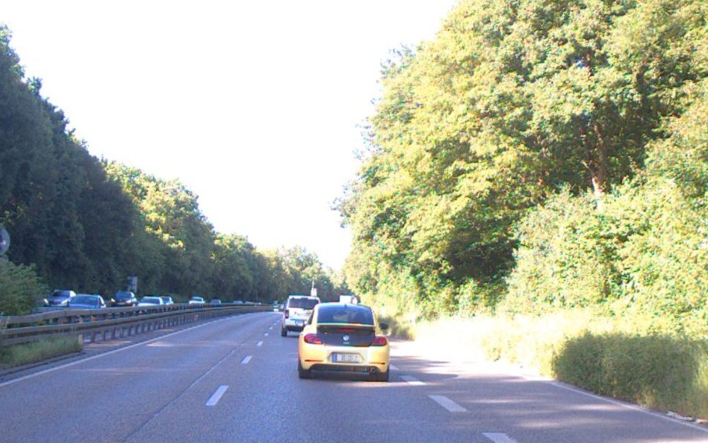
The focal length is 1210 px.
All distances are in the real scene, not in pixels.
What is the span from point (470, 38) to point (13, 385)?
38.5 m

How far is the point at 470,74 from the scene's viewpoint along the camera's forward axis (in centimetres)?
5406

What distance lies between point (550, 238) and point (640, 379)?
29.8 m

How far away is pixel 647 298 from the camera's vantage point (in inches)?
1456

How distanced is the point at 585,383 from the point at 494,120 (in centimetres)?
2467

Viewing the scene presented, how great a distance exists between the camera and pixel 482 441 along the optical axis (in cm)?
1333

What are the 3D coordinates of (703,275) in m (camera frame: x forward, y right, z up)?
(27.57, 7.93, -1.16)

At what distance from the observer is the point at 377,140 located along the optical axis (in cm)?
6658

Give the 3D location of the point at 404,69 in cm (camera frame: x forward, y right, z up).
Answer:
(7010, 291, 828)

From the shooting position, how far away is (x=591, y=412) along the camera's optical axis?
17.6m

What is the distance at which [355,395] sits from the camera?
1925cm

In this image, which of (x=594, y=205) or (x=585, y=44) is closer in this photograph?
(x=585, y=44)

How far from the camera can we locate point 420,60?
6422cm

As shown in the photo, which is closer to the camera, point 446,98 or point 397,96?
point 446,98

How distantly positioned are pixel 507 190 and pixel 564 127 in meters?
6.98

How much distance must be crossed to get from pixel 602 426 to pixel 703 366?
2.92 metres

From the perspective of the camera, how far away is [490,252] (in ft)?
206

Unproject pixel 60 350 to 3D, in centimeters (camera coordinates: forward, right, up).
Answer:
(2703, -665, -277)

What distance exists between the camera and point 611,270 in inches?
1622

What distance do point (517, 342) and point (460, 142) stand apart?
60.4 ft

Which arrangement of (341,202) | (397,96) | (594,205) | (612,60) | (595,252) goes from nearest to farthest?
(595,252) < (612,60) < (594,205) < (397,96) < (341,202)

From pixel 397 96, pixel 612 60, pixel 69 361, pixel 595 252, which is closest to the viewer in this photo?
pixel 69 361
